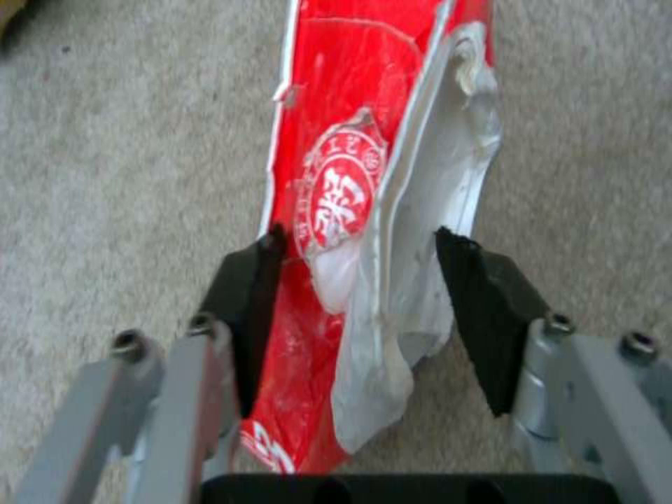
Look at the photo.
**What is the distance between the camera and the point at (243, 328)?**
Depth: 8.6 centimetres.

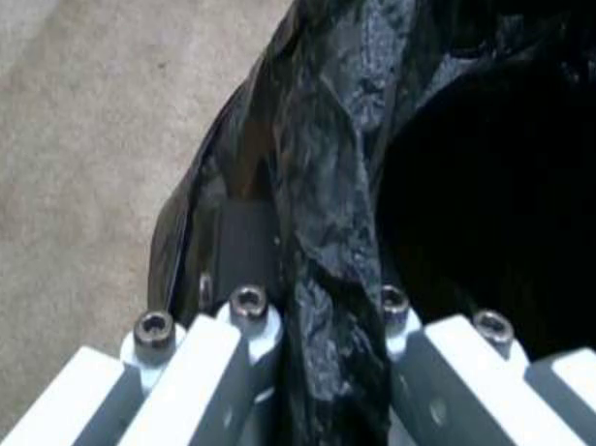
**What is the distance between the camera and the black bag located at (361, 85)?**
Depth: 9.8 centimetres.

